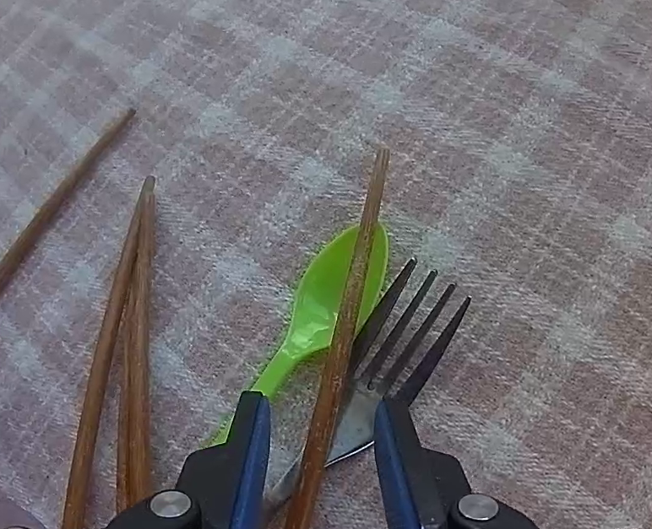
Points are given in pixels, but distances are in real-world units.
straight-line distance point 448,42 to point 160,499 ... 0.177 m.
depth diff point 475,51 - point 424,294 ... 0.025 m.
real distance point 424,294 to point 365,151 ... 0.053 m.
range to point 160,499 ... 0.075 m.
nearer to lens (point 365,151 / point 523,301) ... Point 523,301.
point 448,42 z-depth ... 0.181 m.
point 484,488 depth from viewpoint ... 0.131 m.
